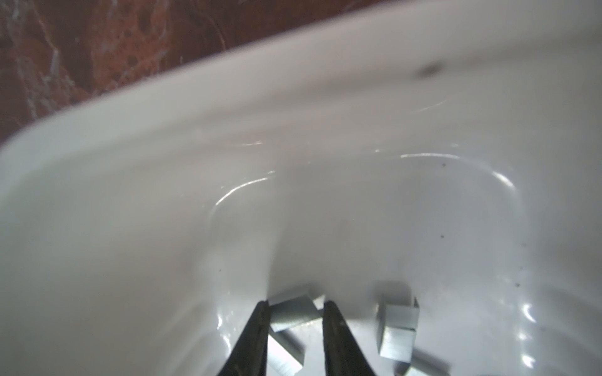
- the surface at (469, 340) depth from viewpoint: 8.4cm
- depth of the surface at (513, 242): 7.5cm
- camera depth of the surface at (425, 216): 8.0cm
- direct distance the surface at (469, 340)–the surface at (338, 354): 6.1cm
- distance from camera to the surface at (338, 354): 6.3cm
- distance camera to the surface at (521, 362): 8.0cm
